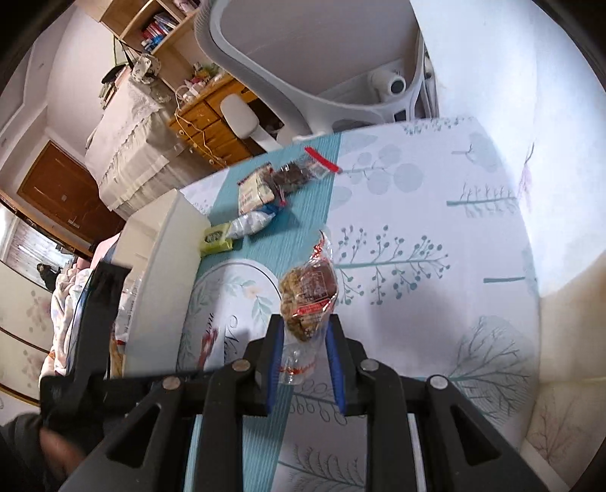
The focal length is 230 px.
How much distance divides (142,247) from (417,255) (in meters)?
0.524

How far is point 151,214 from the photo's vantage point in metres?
0.379

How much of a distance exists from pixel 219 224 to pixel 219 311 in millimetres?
125

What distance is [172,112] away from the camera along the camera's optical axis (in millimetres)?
1075

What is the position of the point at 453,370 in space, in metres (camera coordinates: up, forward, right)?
(-0.087, 0.139, 0.117)

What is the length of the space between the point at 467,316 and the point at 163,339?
34.4 centimetres

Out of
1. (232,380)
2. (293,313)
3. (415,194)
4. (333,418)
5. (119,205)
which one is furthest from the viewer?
(119,205)

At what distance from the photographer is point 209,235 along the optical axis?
32.1cm

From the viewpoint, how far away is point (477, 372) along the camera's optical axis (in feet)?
0.420

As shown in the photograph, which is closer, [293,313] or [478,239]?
[293,313]

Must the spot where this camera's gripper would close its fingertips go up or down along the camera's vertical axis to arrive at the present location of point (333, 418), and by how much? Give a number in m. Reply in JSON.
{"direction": "down", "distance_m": 0.101}

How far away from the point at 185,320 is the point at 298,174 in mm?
260

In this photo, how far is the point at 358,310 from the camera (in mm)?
198

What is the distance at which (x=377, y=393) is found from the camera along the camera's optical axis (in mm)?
61

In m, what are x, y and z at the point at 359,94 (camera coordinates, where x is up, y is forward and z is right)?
(0.348, 0.385, 0.115)

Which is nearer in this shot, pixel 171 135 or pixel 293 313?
pixel 293 313

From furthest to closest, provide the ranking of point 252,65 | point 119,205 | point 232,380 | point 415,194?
point 119,205, point 252,65, point 415,194, point 232,380

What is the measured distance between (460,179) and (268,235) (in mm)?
238

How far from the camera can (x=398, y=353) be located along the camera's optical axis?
16.7 centimetres

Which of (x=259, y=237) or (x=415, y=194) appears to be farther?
(x=259, y=237)

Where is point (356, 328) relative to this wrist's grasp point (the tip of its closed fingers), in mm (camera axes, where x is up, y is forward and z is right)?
(-23, 63, 44)

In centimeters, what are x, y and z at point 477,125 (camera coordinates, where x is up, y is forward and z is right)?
(18.2, 20.8, 23.3)

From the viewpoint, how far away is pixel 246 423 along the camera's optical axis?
0.638 ft

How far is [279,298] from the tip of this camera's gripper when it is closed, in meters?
0.115

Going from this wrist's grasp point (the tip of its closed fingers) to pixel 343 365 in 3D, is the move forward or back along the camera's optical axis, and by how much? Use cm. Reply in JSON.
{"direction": "back", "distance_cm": 5.1}

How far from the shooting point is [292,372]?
123mm

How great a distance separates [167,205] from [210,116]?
945 millimetres
